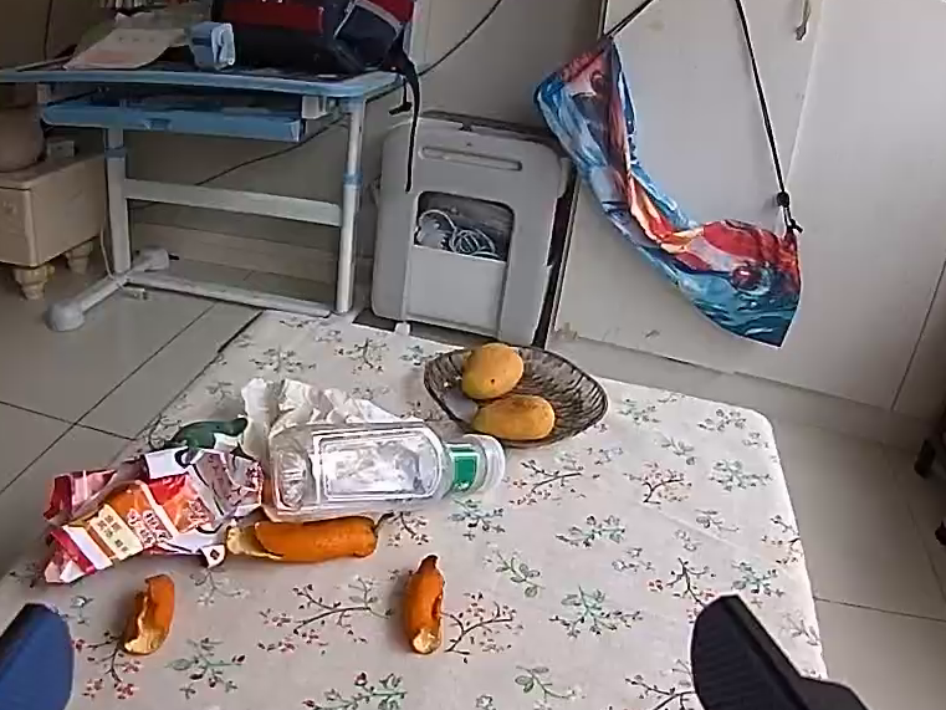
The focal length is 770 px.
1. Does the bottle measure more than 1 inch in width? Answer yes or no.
Yes.
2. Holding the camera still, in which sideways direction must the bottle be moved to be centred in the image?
Right.
